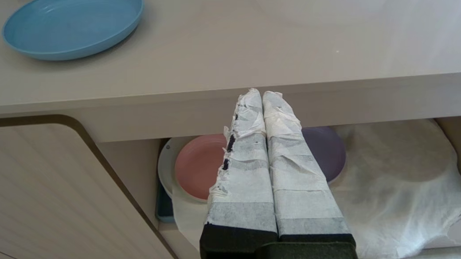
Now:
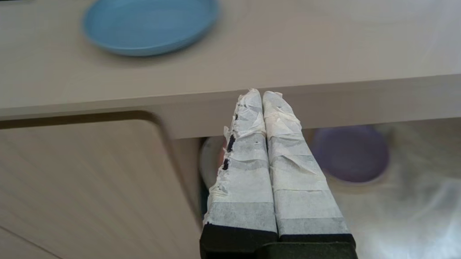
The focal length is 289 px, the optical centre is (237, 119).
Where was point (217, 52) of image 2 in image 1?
[138, 56]
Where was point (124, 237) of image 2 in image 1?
[77, 240]
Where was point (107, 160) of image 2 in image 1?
[36, 164]
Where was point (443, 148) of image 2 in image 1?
[401, 150]
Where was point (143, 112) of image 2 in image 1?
[61, 116]
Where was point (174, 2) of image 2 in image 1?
[108, 6]
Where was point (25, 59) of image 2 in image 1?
out of view
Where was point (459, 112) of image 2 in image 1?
[383, 116]
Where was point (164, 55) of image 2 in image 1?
[86, 59]
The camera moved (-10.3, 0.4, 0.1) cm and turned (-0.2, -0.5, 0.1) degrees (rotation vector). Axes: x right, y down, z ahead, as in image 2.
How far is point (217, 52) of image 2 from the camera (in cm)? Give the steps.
Same point in image 1: (138, 56)
Lens distortion: small
With the camera's turn undone = (138, 56) rotated by (0.2, 0.5, -0.1) degrees = (141, 55)
Shift in x = 141 - 217 = -76 px
Pixels from centre = 141 - 237 = -96 px
Depth = (focal length × move right - pixels from centre × move ahead) / shift = (289 × (-10.3) - (-96) × 0.1) / (-76) = (-2976.7 - (-9.6)) / (-76) = -2967.1 / (-76) = 39.0 cm
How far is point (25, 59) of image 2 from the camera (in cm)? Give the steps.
Same point in image 1: out of view, so can't triangulate
Estimated depth ≈ 39.4 cm
